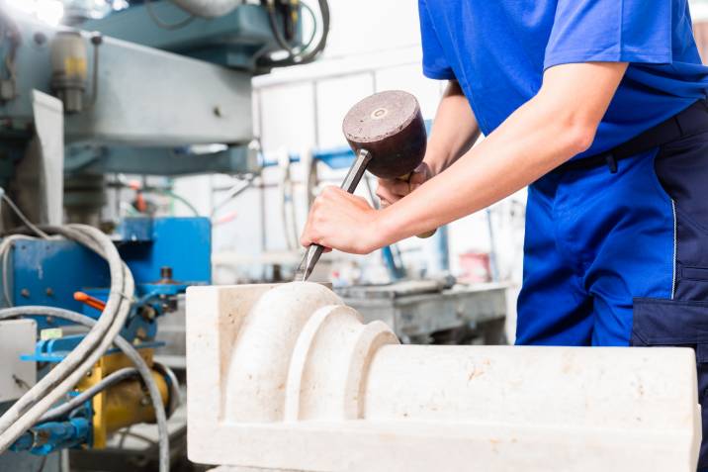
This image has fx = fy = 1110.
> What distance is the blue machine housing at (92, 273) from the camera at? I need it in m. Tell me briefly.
Looks like 3.25 m.
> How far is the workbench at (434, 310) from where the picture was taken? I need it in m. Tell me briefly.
I'd estimate 4.48 m.
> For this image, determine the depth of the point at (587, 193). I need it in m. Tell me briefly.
Its depth is about 2.46 m.
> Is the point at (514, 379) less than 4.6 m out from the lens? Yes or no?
Yes
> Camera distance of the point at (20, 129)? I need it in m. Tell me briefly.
3.66 m from the camera.
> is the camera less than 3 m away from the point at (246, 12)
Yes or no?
No
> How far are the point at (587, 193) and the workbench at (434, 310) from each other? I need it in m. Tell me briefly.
They're about 2.06 m apart.
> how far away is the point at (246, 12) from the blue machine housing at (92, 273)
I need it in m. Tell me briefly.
roughly 1.68 m
